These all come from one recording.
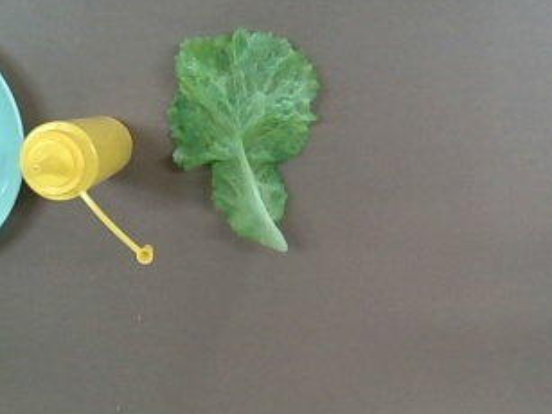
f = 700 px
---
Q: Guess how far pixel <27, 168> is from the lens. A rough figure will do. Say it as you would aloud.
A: forty-one centimetres
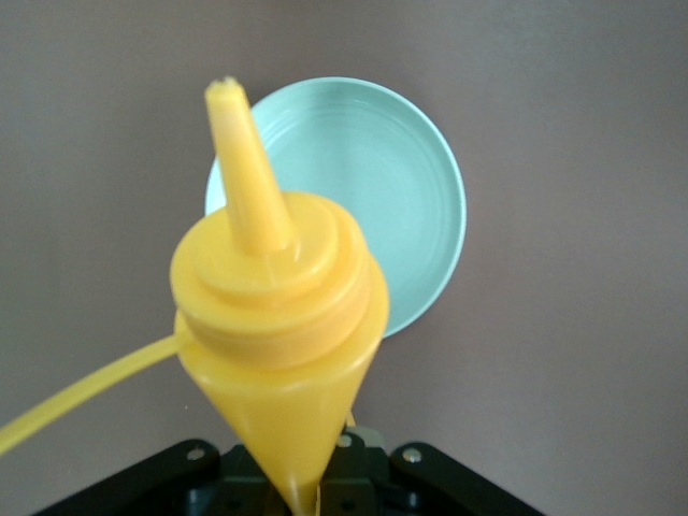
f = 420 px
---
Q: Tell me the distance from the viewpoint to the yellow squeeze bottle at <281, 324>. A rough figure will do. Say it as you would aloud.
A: eight centimetres
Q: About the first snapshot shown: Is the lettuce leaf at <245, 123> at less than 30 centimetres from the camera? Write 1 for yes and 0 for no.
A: 0
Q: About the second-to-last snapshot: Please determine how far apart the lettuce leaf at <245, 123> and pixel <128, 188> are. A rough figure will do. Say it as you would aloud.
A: eleven centimetres
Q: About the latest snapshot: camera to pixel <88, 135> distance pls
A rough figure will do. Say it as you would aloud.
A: thirty-seven centimetres
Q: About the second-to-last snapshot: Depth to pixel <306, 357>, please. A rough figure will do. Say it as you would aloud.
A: fifty-eight centimetres
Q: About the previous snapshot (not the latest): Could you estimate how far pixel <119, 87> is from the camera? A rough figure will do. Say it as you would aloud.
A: fifty-five centimetres
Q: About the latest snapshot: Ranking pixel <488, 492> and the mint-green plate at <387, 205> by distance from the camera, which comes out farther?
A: the mint-green plate at <387, 205>
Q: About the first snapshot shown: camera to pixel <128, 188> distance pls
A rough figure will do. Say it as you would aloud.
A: fifty-six centimetres
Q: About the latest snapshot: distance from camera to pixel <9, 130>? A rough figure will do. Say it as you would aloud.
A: thirty-nine centimetres
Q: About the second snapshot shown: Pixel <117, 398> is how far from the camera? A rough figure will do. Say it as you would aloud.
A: forty centimetres
